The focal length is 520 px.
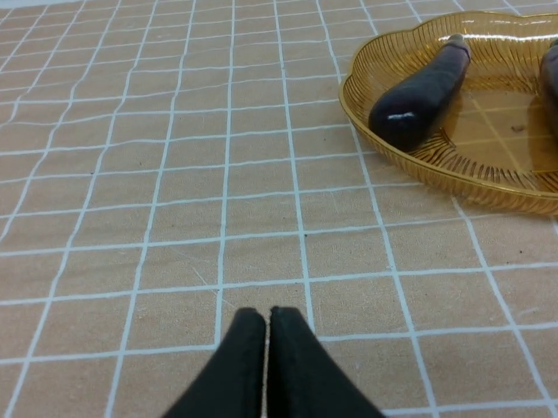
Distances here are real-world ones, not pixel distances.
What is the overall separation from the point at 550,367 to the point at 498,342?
23 mm

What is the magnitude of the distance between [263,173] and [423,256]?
0.126 m

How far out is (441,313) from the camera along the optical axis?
26.7 cm

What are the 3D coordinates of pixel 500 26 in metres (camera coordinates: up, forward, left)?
(0.147, 0.437, -0.178)

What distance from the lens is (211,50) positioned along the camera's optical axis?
0.527 metres

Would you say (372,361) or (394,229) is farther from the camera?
(394,229)

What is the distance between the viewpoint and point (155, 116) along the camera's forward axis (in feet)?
1.432

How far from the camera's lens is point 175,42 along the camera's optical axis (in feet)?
1.809

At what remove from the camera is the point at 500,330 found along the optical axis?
0.847 feet

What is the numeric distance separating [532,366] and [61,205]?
0.967ft

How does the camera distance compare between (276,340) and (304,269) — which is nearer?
(276,340)

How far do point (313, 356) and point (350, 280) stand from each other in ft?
0.652

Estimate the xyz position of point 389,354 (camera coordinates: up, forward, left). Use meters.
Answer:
(-0.069, 0.251, -0.052)

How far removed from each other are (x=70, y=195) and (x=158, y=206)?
0.067m

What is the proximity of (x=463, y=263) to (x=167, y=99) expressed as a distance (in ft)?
0.946

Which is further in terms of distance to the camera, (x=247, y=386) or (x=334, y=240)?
(x=334, y=240)

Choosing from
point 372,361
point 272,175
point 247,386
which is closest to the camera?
point 247,386

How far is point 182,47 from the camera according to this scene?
21.15 inches

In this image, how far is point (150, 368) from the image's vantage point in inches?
9.89

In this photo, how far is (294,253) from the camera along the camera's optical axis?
305 millimetres

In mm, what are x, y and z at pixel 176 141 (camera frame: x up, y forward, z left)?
(52, 404, 80)

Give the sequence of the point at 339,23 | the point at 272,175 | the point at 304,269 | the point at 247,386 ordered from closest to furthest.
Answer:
1. the point at 247,386
2. the point at 304,269
3. the point at 272,175
4. the point at 339,23

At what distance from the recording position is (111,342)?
26.4 centimetres
